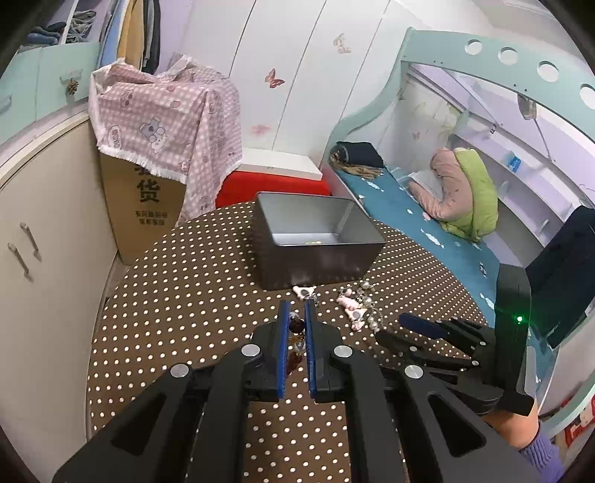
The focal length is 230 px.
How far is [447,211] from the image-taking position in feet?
4.133

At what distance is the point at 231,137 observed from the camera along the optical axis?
1.085 m

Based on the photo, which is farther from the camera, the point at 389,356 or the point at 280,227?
the point at 280,227

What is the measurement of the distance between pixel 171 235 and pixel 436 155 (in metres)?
1.768

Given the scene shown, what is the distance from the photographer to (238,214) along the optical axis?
337 millimetres

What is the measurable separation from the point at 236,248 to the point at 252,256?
2.4 centimetres

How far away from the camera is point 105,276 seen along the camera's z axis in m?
0.773

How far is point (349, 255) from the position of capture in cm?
25.3

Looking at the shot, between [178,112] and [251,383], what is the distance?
2.480ft

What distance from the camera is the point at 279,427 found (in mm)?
147

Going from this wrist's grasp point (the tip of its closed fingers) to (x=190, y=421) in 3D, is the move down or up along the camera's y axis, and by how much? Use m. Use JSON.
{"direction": "down", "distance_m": 0.022}

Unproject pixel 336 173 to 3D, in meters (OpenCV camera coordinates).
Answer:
(0.248, -0.497, 1.446)

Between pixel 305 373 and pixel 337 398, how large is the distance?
5.50 inches

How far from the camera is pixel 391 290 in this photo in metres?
0.307

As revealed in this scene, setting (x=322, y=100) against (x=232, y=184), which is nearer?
(x=232, y=184)

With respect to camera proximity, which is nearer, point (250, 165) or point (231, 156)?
point (231, 156)

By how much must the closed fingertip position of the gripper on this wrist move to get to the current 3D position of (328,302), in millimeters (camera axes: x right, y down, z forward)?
(35, 28, 131)

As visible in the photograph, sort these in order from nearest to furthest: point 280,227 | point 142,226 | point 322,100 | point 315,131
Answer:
point 280,227 < point 142,226 < point 322,100 < point 315,131

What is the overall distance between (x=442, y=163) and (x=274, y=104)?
1.224m

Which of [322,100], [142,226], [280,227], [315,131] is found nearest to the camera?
[280,227]

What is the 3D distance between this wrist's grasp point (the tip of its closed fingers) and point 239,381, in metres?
0.070

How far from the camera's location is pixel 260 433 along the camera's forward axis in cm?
13.9

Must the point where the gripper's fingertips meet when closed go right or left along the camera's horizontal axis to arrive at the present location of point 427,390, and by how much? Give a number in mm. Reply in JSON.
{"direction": "right", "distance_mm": 42}

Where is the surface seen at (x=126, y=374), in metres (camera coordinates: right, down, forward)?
(-0.148, 0.107, 0.133)

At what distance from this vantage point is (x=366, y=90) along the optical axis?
129.1cm

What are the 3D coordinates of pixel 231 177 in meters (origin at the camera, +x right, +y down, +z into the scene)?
(-0.370, -0.396, 1.183)

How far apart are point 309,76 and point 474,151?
1.291 meters
